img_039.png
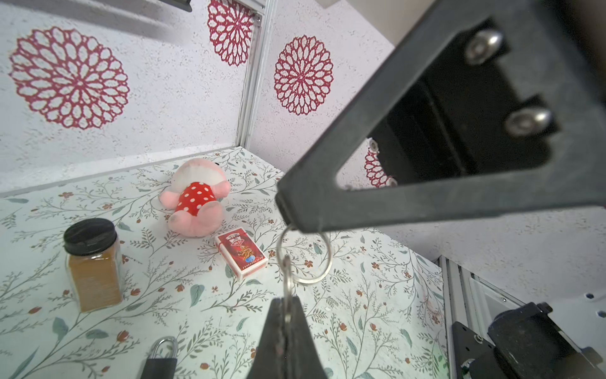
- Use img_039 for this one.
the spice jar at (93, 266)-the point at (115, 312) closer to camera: The spice jar at (93, 266).
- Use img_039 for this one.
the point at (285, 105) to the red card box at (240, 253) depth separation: 0.344 metres.
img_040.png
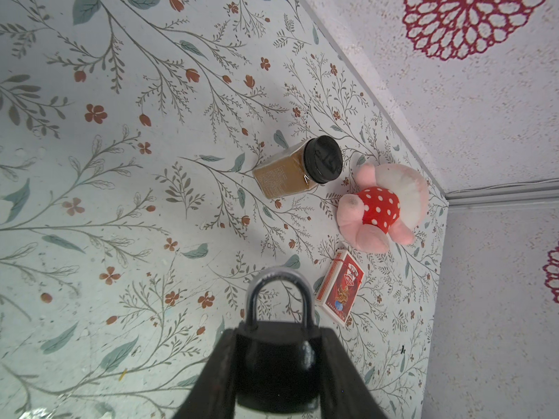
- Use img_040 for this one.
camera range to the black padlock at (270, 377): 0.081 metres.
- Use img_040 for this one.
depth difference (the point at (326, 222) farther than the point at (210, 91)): 0.096 metres.
